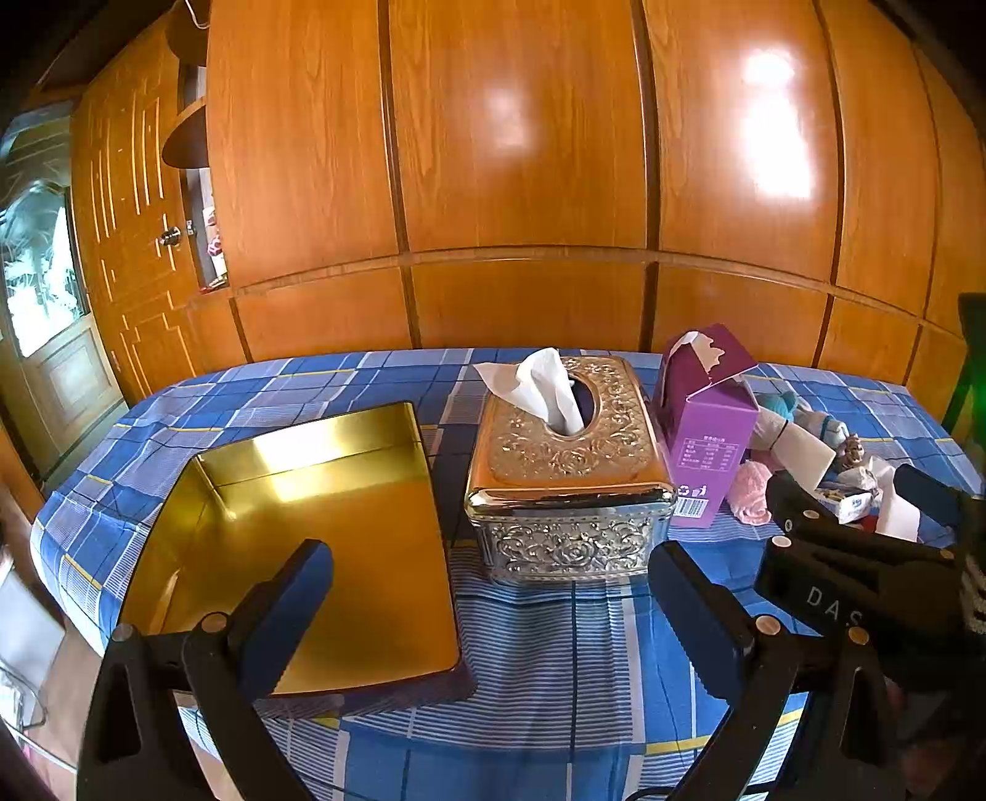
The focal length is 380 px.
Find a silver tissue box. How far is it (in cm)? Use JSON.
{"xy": [556, 507], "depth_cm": 19.3}
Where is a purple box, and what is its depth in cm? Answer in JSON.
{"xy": [703, 404], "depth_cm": 22.0}
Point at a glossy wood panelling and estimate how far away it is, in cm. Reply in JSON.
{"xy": [494, 112], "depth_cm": 40.0}
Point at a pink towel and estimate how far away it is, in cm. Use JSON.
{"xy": [747, 493], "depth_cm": 26.8}
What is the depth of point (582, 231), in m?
0.490
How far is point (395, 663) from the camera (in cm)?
20.5
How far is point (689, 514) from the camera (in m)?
0.271
